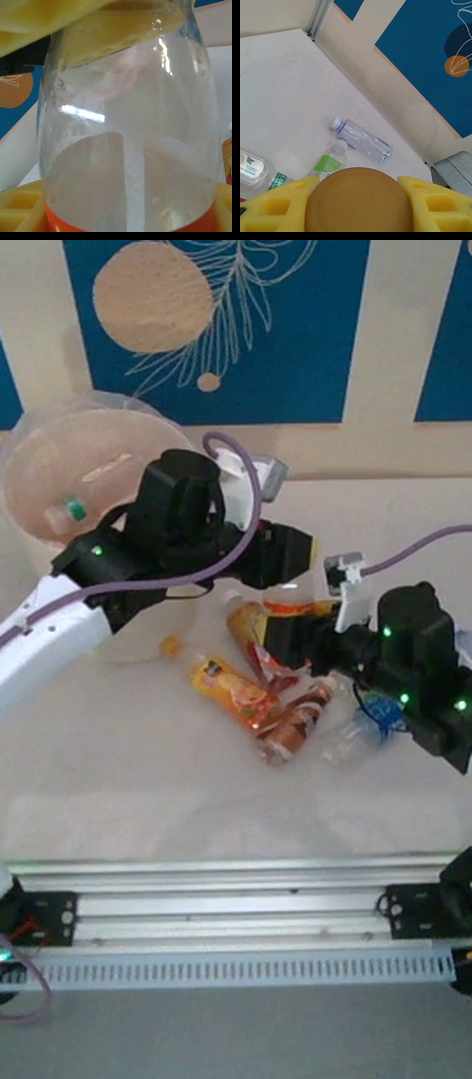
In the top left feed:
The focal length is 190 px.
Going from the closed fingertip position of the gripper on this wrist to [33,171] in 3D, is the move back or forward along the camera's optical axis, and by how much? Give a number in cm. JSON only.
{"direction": "forward", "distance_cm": 57.3}

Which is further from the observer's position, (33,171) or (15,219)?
(33,171)

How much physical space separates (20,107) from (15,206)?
68.7 cm

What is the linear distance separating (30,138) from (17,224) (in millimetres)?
724

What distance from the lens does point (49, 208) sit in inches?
2.45

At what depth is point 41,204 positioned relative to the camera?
62 millimetres

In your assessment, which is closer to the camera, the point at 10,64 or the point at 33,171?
the point at 10,64

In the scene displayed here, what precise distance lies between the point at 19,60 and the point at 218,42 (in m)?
0.605

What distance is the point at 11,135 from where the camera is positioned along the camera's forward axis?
0.681 meters

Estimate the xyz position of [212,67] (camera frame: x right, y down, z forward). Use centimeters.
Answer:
(26.7, -13.3, 50.7)

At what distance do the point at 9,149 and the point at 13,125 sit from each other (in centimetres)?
8.7

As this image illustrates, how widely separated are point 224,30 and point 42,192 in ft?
2.002

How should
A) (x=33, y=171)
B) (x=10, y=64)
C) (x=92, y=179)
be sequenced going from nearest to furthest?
(x=92, y=179) → (x=10, y=64) → (x=33, y=171)

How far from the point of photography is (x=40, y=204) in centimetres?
6.2

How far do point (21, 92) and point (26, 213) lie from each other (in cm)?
69.0

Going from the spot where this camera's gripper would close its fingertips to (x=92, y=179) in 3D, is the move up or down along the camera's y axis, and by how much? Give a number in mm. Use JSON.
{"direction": "up", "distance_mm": 16}

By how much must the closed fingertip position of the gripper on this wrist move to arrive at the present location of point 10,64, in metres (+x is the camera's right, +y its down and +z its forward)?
(-0.059, -0.059, 0.002)

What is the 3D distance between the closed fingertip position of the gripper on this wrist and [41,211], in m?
0.045

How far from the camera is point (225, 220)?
2.11 inches

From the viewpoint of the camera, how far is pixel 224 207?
6.0 centimetres

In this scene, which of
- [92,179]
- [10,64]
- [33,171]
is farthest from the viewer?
[33,171]

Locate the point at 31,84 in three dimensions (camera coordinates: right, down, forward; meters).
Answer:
(-0.298, -0.110, 0.690)

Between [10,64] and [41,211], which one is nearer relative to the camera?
[41,211]

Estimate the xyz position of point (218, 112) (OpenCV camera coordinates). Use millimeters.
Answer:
(225, -7, 401)

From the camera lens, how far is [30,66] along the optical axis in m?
0.105

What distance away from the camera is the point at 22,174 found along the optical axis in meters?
0.731

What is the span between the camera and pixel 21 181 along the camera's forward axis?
2.402 feet
